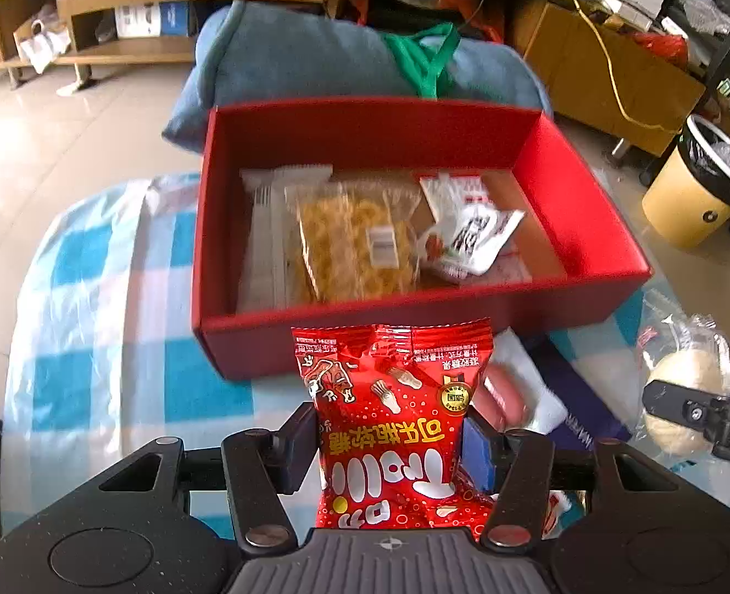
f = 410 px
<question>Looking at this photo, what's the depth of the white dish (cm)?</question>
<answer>There isn't a white dish in this view.</answer>
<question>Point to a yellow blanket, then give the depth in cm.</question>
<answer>I can't tell, because I don't see any yellow blanket.</answer>
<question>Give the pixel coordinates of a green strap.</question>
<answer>[429, 65]</answer>
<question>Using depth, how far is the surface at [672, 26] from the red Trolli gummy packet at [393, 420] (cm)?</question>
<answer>I get 115.7 cm.</answer>
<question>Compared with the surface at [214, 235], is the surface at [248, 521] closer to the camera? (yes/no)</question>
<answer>Yes</answer>
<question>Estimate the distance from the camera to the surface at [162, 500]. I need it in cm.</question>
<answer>Its depth is about 6.5 cm.</answer>
